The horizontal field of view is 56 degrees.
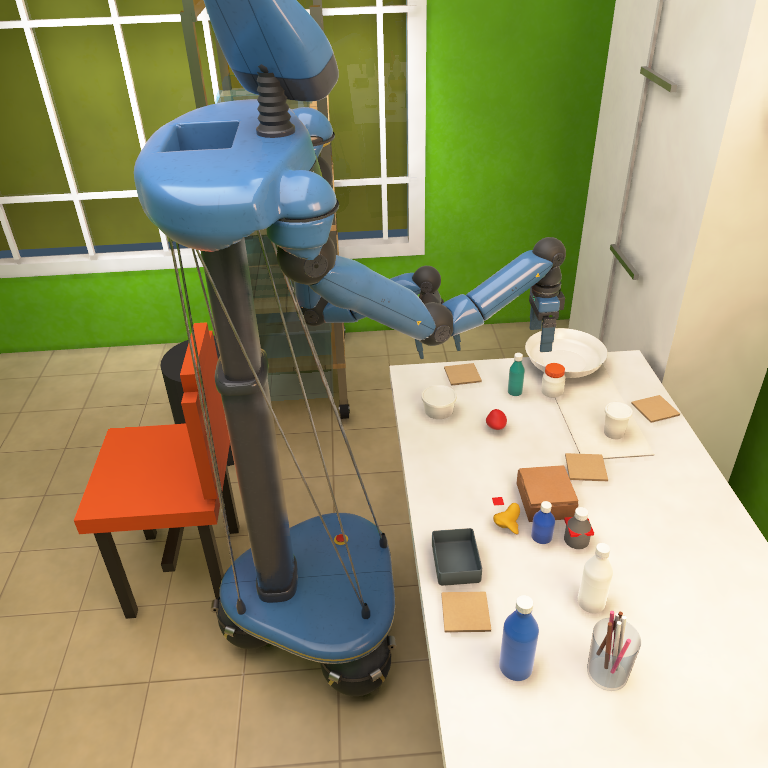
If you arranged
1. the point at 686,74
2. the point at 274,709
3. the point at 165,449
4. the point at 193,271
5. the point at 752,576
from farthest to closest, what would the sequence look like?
the point at 193,271 → the point at 165,449 → the point at 274,709 → the point at 686,74 → the point at 752,576

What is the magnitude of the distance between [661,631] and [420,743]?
3.008 ft

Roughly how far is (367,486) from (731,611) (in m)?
1.643

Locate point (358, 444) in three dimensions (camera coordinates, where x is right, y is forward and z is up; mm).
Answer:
(-114, 3202, -270)

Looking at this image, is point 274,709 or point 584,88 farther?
point 584,88

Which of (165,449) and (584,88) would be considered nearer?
(165,449)

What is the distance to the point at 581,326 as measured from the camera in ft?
10.114

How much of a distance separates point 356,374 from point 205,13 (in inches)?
68.56

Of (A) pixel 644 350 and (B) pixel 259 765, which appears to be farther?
(A) pixel 644 350

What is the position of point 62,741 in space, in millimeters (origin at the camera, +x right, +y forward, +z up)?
(-955, 2135, -1062)

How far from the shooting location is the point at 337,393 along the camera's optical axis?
351.8 centimetres

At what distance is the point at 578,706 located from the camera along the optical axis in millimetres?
1397

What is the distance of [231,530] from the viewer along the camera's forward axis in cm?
277.8

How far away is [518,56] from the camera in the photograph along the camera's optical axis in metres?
3.207

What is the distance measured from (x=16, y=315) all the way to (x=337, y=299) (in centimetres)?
297.7

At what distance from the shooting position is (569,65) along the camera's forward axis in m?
3.245

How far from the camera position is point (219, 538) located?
9.091 feet

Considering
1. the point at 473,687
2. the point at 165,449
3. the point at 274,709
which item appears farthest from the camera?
the point at 165,449

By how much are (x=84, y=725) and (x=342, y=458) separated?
139.3 cm

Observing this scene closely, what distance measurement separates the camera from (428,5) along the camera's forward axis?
3062 millimetres

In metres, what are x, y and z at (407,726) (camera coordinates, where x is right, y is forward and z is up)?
(0.070, 2.146, -1.023)

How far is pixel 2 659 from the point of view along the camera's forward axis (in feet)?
7.760

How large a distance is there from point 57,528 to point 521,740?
214.9cm
